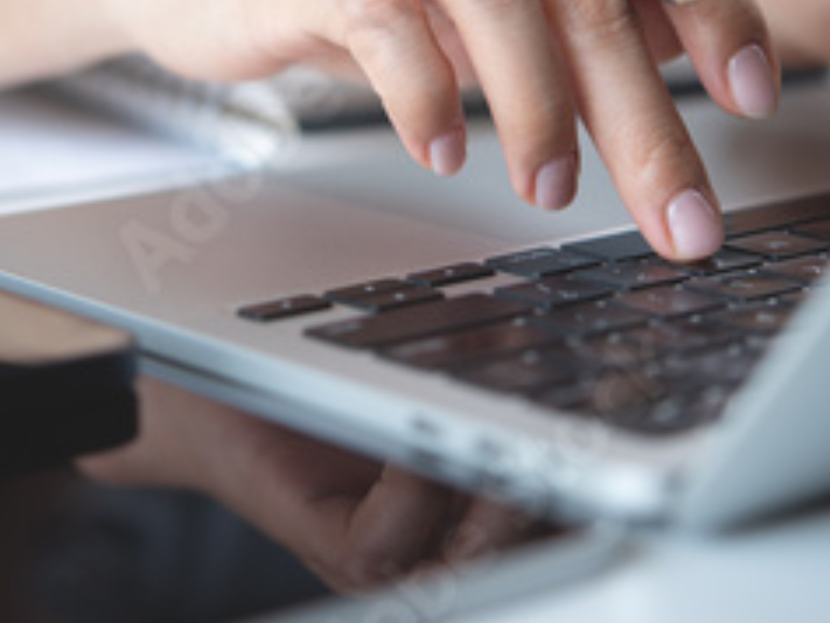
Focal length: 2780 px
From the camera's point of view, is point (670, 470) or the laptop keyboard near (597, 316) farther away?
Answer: The laptop keyboard near (597, 316)
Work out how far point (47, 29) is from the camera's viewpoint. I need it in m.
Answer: Approximately 0.982 meters
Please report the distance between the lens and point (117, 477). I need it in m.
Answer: Approximately 0.640 meters
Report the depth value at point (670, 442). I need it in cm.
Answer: Approximately 61.2 centimeters
